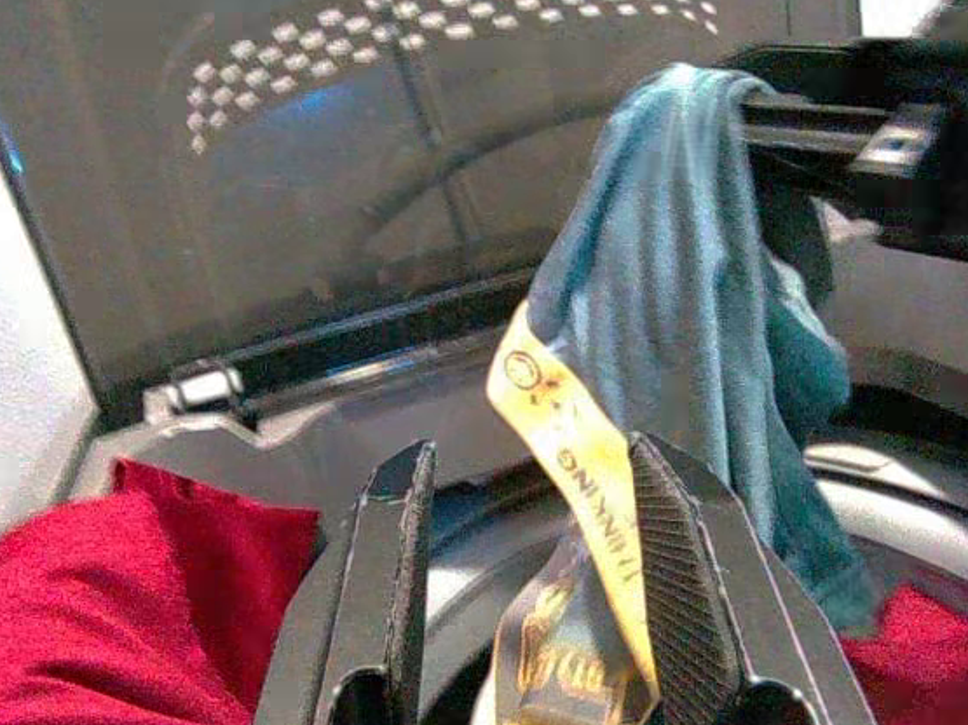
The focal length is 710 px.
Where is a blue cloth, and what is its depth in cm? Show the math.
Position in the image: (660, 297)
Edge pixels: (593, 396), (824, 328)
Span in pixels = sqrt((824 - 593)^2 + (396 - 328)^2) = 241 px
Actual span ≈ 6.9 cm
Distance from the camera = focal length * actual span / span in pixels = 710 * 6.9 / 241 = 20.3 cm
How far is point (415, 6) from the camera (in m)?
0.344
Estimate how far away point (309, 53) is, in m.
0.341
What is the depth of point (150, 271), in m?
0.354
